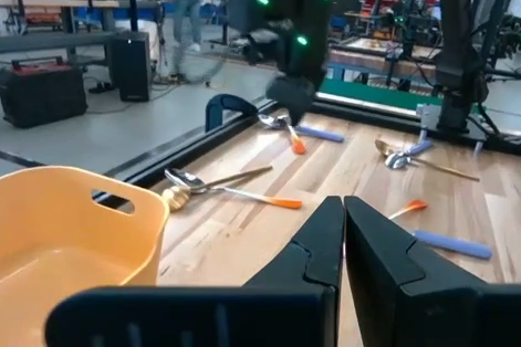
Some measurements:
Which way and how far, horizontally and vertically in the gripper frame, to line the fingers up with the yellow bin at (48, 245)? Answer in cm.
Left: 24.4 cm, then down: 13.0 cm.

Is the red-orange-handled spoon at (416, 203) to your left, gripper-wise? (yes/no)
No.

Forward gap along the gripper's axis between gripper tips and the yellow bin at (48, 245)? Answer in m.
0.169 m.

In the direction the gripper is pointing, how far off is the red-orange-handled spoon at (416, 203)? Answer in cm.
32.0 cm.

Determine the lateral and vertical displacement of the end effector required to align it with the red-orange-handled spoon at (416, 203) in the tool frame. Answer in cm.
Right: 12.5 cm, then down: 16.9 cm.

